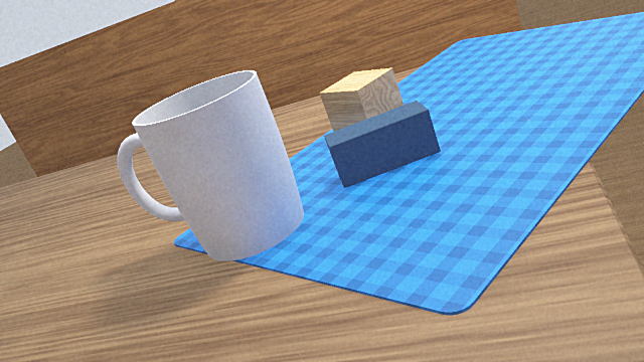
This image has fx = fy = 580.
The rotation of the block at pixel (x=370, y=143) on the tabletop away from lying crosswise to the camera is 7 deg.
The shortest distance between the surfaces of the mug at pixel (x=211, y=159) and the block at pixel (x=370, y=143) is 3.0 cm.
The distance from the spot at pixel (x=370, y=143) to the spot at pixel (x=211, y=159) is 12.1 cm.
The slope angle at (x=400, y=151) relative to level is 90 deg.
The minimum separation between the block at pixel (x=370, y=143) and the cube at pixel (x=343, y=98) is 4.0 cm.
